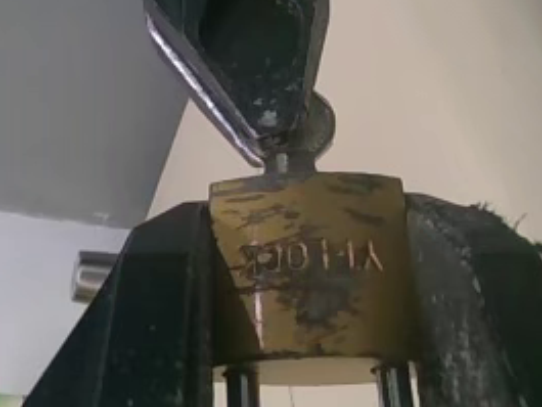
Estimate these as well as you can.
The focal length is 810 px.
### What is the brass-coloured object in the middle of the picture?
It is a worn brass padlock.

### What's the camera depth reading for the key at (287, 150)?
The key at (287, 150) sits about 10.5 cm away.

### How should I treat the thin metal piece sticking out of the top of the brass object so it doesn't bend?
Turn it gently and keep it straight

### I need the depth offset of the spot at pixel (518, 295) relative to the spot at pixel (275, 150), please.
Approximately -3.2 cm.

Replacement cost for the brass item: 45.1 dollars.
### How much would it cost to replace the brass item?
Replacing it would cost 45.1 dollars.

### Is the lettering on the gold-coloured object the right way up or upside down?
Upside down

